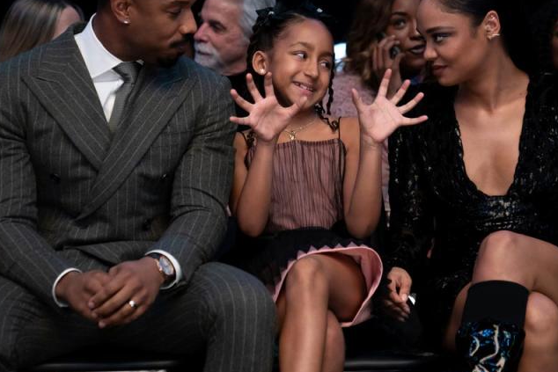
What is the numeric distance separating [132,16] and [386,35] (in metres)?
3.05

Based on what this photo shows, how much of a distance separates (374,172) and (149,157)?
0.63 m

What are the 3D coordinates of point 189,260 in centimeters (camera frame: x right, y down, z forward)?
(-23, 19, 619)

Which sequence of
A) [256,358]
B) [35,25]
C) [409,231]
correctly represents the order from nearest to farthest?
[256,358]
[409,231]
[35,25]

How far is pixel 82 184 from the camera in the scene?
6.44 meters

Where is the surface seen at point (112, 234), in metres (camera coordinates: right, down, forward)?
(-0.45, 0.13, 6.50)

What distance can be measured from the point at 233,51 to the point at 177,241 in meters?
3.45

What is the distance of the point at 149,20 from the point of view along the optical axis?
6.62m

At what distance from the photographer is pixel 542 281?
250 inches

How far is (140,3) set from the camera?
6628 millimetres

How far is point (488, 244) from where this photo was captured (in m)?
6.35

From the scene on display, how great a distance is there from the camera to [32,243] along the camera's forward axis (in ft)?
20.4

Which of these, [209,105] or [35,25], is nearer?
[209,105]

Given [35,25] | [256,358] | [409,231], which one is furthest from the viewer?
[35,25]

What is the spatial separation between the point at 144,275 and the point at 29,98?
801 millimetres

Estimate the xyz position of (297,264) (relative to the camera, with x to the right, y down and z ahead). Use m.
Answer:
(0.05, 0.20, 6.35)

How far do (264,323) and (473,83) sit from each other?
59.6 inches

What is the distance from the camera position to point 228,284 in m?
6.09

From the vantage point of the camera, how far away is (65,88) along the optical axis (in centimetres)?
650

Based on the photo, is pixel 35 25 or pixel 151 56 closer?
pixel 151 56

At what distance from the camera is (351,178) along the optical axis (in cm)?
698

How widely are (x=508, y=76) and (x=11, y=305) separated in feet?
6.23
